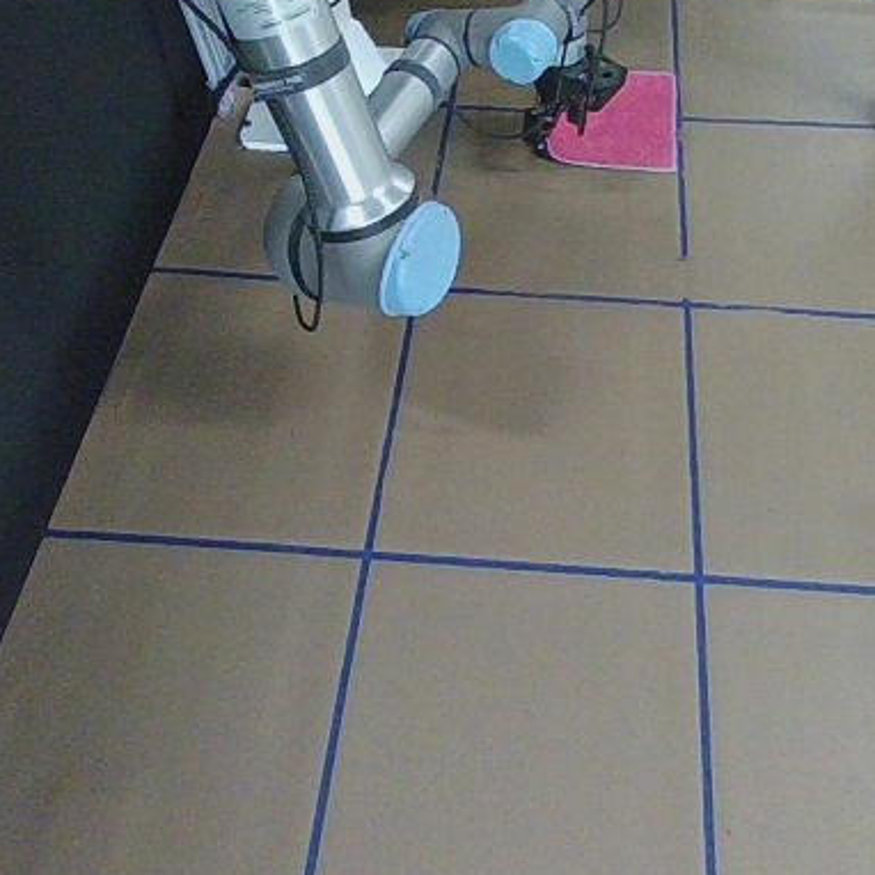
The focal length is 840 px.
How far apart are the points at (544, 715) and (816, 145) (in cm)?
100.4
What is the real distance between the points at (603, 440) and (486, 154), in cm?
55.7
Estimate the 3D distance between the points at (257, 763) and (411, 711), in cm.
16.7
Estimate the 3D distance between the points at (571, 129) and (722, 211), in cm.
29.5
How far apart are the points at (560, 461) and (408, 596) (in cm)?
25.1
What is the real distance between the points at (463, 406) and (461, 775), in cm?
44.0
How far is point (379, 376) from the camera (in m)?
1.164
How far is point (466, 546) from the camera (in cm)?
102.6
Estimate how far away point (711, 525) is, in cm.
104.3
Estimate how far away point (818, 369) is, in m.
1.173
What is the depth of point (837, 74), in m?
1.528
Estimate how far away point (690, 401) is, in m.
1.142
